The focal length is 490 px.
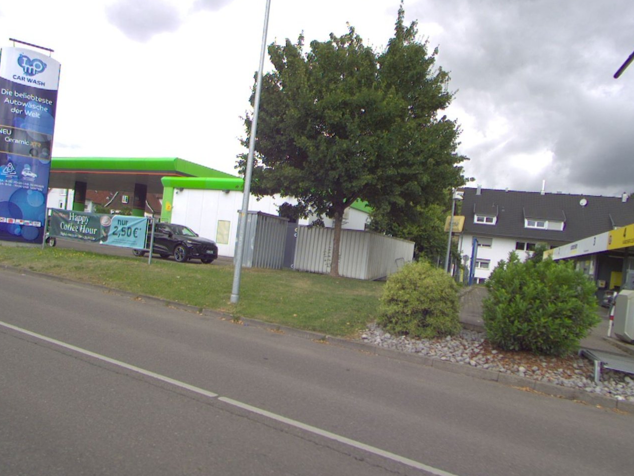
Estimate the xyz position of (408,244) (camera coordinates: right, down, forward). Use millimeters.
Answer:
(4165, 293, 22673)

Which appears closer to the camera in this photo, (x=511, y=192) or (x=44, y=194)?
(x=44, y=194)

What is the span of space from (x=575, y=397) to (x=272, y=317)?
5484mm

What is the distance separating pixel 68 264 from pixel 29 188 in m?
6.54

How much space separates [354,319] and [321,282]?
4541 mm

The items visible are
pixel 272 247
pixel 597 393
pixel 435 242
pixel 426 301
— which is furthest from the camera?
pixel 435 242

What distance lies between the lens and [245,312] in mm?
10229

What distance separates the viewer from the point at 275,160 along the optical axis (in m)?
16.2

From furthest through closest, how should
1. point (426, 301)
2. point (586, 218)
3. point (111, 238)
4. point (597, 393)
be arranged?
point (586, 218) > point (111, 238) > point (426, 301) > point (597, 393)

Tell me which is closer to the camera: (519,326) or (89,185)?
(519,326)

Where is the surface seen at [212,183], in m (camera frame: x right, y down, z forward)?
(-5.80, -2.89, 27.34)

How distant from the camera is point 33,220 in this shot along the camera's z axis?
19.3m

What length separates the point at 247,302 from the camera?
36.3ft

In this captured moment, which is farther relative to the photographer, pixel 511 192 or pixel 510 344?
pixel 511 192

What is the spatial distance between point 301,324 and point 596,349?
534 centimetres

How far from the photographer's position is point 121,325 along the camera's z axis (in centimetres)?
832

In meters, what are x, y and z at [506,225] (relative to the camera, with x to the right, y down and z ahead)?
(23.51, -1.40, 62.26)

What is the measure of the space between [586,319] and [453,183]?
24.5ft

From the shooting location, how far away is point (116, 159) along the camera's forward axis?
31.6 meters

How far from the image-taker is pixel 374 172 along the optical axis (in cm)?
1469

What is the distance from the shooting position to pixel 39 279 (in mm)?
13025

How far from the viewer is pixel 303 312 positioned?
10322 mm

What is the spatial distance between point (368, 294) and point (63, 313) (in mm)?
7811
